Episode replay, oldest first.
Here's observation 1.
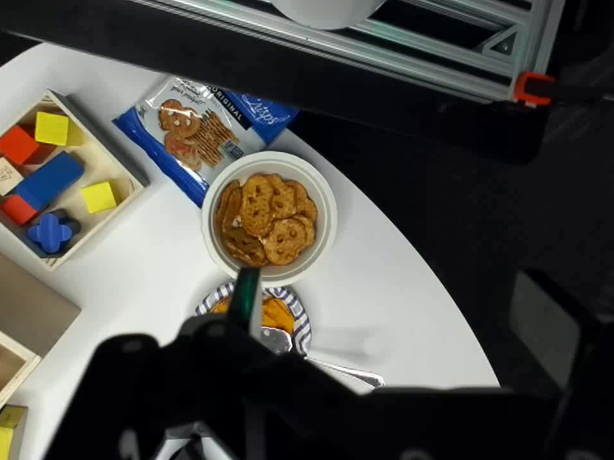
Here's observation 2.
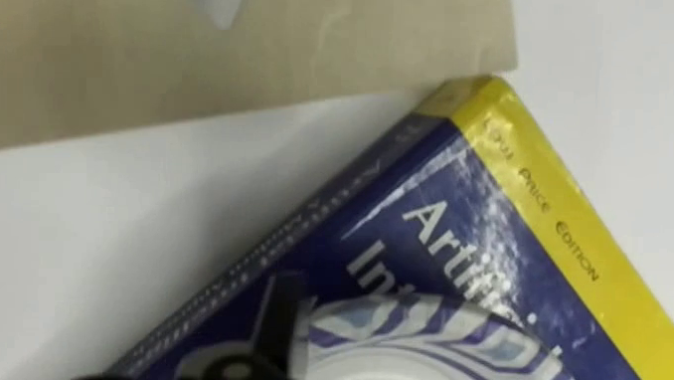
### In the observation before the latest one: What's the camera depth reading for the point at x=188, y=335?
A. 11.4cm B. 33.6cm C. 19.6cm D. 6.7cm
A. 11.4cm

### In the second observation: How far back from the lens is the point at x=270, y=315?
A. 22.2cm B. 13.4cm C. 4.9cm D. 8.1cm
B. 13.4cm

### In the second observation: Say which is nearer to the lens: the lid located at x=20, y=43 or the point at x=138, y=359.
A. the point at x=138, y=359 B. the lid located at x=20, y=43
B. the lid located at x=20, y=43

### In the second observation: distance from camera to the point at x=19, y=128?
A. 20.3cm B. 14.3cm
B. 14.3cm

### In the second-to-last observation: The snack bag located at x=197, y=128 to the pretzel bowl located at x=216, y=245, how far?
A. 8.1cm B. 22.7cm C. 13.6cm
C. 13.6cm

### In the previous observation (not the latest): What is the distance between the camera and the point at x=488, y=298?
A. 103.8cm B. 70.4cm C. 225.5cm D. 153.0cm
D. 153.0cm

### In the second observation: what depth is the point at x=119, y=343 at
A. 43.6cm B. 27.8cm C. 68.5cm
B. 27.8cm

